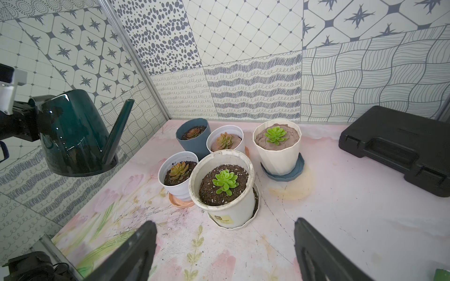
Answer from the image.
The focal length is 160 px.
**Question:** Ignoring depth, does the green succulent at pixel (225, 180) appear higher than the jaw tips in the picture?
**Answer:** Yes

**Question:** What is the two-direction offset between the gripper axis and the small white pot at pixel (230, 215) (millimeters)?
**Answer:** Right 15 mm, down 223 mm

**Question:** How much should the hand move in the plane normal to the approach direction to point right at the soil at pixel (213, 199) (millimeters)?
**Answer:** Left 26 mm, down 212 mm

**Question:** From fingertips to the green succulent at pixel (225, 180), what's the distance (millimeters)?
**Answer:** 300 mm

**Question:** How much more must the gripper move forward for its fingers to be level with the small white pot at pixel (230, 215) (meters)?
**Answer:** 0.187 m

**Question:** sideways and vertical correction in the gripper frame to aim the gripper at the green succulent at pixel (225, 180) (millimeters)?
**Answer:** Right 5 mm, down 177 mm

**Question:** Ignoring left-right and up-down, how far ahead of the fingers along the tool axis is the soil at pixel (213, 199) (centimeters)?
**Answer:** 21.9 cm

